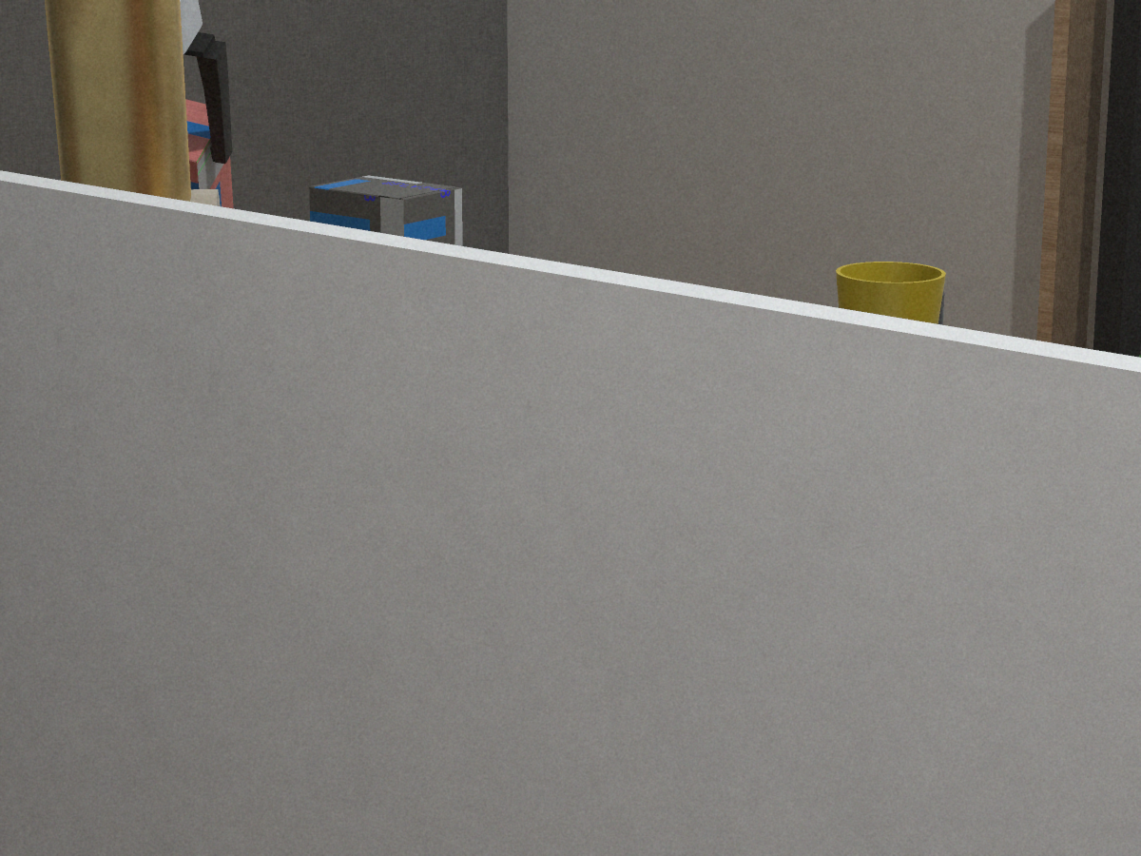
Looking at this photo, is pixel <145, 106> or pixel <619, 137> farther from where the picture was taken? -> pixel <619, 137>
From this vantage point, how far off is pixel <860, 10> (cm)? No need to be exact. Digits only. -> 485
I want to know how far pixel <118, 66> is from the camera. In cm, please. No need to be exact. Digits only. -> 134
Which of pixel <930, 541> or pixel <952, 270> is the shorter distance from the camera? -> pixel <930, 541>
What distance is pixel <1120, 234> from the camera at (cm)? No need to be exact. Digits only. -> 434
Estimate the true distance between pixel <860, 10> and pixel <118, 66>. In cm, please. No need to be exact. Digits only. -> 367
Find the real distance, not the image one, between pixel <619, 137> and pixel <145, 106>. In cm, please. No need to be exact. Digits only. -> 409
